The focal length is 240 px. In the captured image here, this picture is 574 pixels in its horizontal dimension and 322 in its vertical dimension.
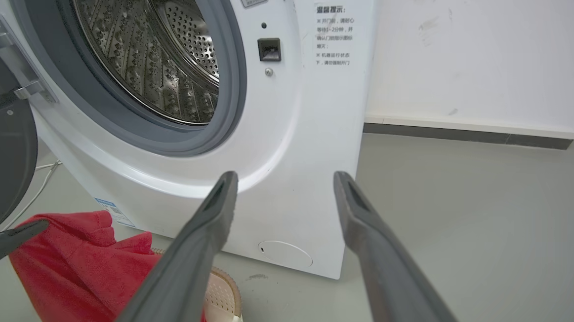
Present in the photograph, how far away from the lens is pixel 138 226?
0.627m

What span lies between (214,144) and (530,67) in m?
0.868

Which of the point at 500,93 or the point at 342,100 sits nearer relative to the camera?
the point at 342,100

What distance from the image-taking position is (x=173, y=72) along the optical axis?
26.82 inches

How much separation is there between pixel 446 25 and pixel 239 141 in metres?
0.684

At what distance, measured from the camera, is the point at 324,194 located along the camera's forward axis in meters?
0.334

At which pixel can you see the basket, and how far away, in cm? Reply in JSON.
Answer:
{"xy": [225, 295], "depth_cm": 41.5}

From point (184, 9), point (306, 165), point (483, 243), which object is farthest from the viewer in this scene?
point (184, 9)

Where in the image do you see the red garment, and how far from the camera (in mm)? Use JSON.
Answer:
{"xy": [75, 271], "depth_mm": 226}

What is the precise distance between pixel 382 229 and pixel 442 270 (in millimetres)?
588

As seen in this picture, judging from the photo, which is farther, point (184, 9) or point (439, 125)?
point (439, 125)

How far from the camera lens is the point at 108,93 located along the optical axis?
424 millimetres

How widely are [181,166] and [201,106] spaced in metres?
0.317

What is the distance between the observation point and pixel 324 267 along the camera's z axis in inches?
18.92

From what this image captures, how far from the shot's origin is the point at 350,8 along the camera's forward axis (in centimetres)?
18.6

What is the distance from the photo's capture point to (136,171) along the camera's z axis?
46.0 centimetres

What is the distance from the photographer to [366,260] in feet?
0.248

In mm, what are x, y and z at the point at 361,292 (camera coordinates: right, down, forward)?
(157, 280, 505)

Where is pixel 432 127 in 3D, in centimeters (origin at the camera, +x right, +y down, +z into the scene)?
(49.9, -11.6, 83.1)
